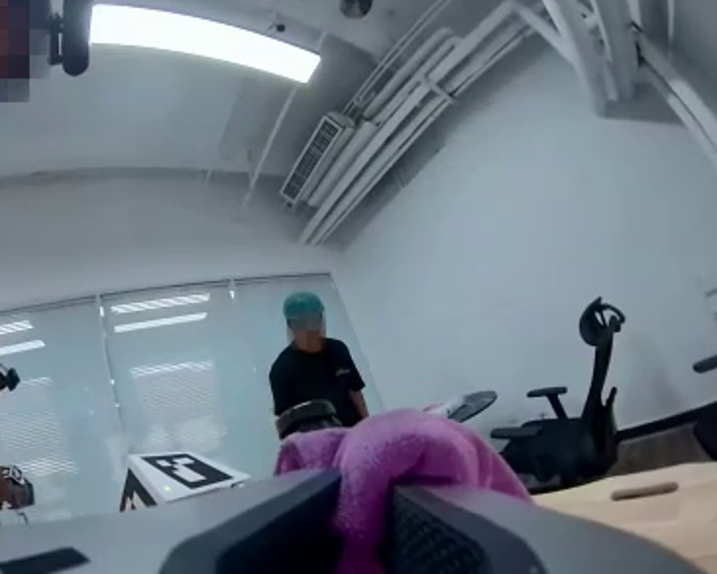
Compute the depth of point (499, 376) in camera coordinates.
6.5 feet
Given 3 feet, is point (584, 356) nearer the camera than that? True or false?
false
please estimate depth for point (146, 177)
7.9 feet
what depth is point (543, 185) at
5.8 feet
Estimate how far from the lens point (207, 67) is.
5.8 feet
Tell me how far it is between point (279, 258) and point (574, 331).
8.3 feet
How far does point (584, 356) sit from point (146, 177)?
12.5 feet
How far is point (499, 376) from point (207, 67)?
10.1 feet
